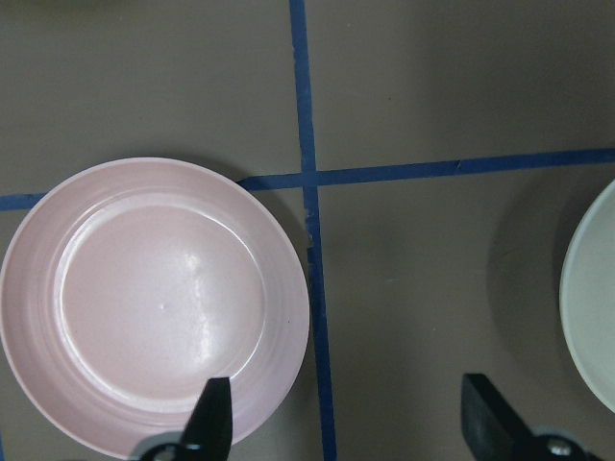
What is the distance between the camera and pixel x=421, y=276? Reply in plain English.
About 12.2 inches from the camera.
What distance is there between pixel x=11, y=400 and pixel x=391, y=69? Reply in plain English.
That's roughly 14.0 inches.
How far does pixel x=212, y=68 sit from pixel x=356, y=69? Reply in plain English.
Roughly 3.8 inches.
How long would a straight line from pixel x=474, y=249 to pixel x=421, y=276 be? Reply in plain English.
roughly 1.6 inches
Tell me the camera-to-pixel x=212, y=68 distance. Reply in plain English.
Looks like 11.6 inches.
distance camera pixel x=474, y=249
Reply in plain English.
Roughly 12.1 inches from the viewpoint.
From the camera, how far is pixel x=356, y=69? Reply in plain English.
Depth: 11.6 inches.
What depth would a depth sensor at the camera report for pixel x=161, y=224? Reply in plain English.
Estimated at 11.9 inches.
